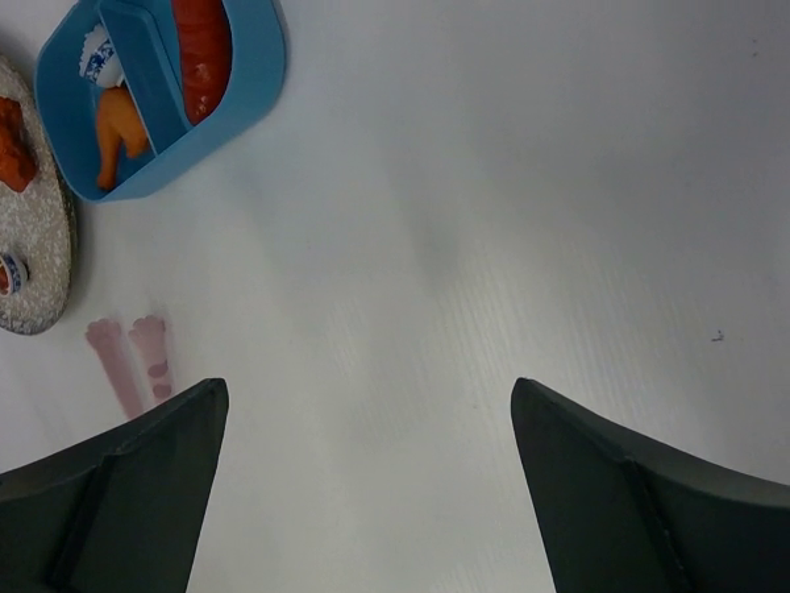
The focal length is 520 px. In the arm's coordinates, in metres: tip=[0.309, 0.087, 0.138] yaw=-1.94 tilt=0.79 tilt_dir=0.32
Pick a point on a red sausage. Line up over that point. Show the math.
Red sausage: pixel (200, 19)
Spot straight below the gripper: (511, 298)
Error right in the image ≈ -0.164 m
Error up in the image ≈ 0.138 m
Image right, in the arm's axes = (cos(yaw), sin(yaw)) = (cos(-1.94), sin(-1.94)) = (-0.361, -0.933)
Image up, in the arm's axes = (-sin(yaw), cos(yaw)) = (0.933, -0.361)
Move = error right × image right + error up × image up = -0.164 × (-0.361, -0.933) + 0.138 × (0.933, -0.361) = (0.188, 0.103) m
New position = tip + move = (0.309, 0.087) + (0.188, 0.103) = (0.497, 0.190) m
Length of the move = √(0.188² + 0.103²) = 0.214 m
Lined up before the move (within 0.02 m)? 0.214 ≥ 0.02, so no
